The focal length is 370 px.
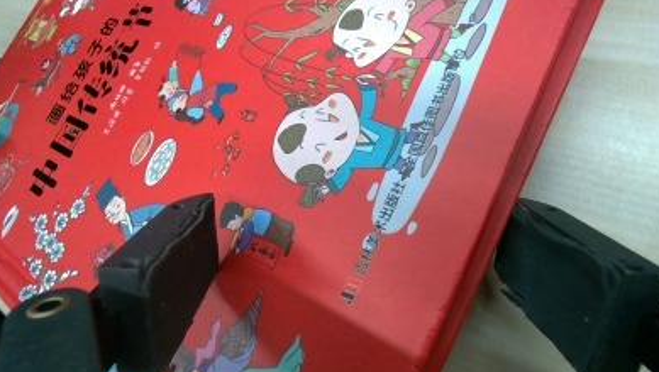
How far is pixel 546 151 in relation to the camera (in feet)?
0.382

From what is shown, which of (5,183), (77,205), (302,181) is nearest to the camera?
(302,181)

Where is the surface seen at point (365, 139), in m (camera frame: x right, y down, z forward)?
(0.008, -0.011, 0.089)

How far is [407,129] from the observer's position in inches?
3.37

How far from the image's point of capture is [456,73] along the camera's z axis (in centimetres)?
8.6

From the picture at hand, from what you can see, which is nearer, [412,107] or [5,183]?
[412,107]

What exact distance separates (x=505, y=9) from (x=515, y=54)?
0.013m

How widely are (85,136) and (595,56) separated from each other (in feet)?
0.595

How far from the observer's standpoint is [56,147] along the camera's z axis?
14.6cm

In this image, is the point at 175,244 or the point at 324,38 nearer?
the point at 175,244

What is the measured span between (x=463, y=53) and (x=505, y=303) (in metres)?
0.071

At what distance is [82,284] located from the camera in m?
0.108

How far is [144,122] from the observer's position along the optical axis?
0.123m

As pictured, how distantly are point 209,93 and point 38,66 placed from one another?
121 millimetres

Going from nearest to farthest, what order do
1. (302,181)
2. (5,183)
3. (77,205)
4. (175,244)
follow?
(175,244) < (302,181) < (77,205) < (5,183)

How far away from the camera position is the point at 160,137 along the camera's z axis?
0.117 meters

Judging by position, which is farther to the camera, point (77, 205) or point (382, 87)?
point (77, 205)

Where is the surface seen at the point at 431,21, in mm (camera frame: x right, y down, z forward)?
(25, -41, 92)

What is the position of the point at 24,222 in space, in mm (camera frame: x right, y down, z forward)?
(-115, 14, 135)

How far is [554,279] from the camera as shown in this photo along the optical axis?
6.9 cm

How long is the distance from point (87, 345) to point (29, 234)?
0.378 ft

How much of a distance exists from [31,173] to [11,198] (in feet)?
0.045

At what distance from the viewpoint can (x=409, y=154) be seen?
0.083 meters
